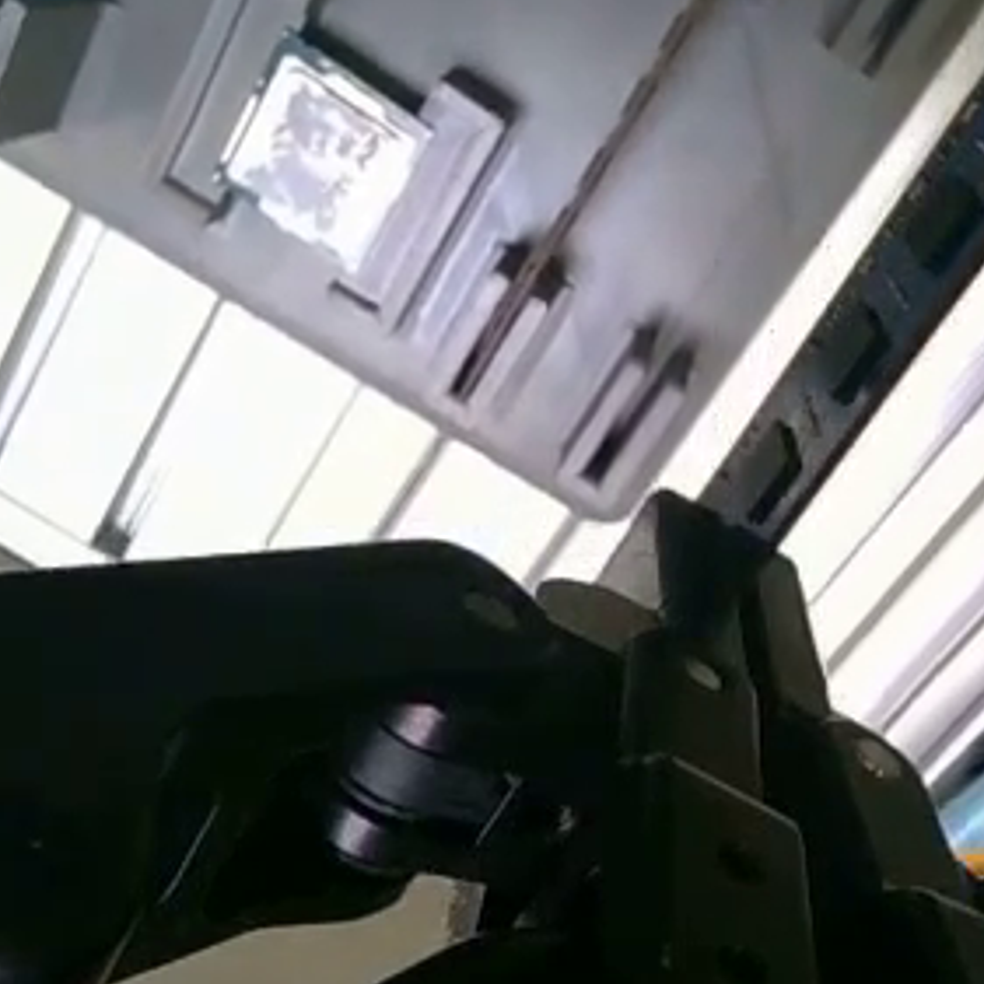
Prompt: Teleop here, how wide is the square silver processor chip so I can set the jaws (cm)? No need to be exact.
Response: 4 centimeters

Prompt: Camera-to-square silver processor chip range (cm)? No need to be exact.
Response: 30 centimeters

